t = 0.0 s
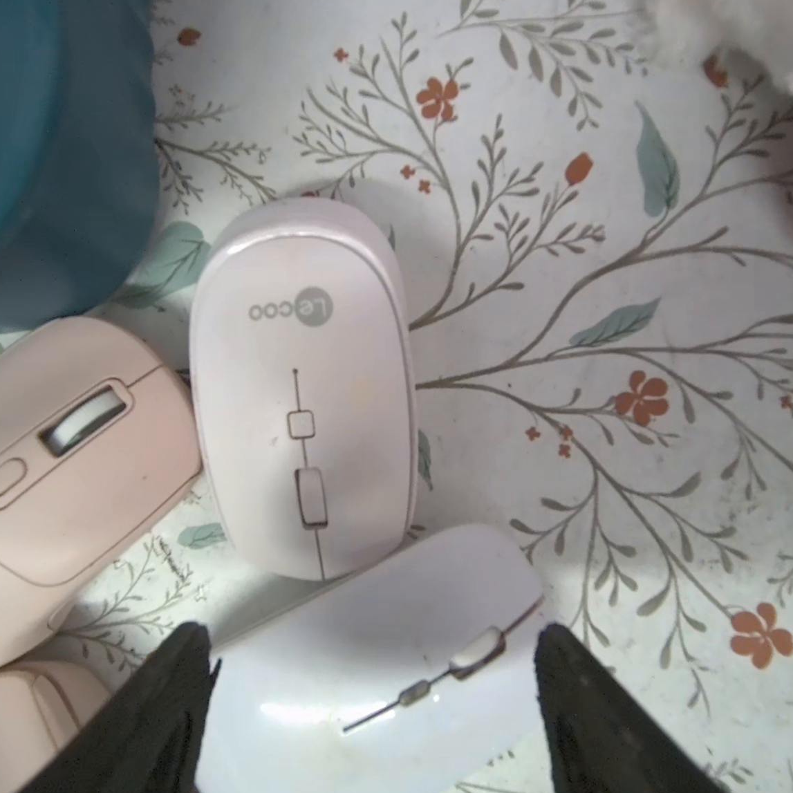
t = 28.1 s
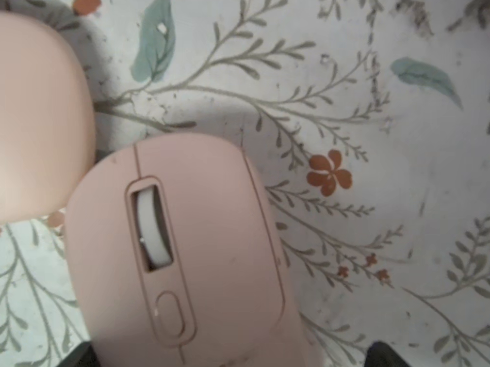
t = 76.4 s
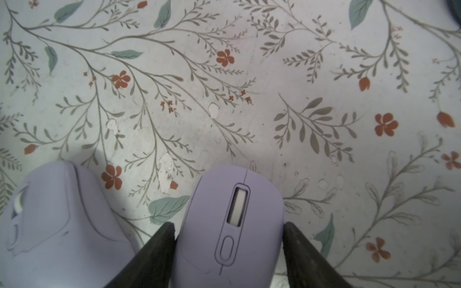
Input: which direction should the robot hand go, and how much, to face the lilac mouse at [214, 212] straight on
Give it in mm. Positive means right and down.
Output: [-7, -22]
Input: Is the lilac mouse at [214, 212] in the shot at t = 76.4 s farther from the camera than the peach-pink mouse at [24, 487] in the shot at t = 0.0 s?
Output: No.
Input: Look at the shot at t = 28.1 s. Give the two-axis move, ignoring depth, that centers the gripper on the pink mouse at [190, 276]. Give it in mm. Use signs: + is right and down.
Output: [-11, -33]
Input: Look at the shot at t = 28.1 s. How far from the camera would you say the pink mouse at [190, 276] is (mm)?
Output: 79
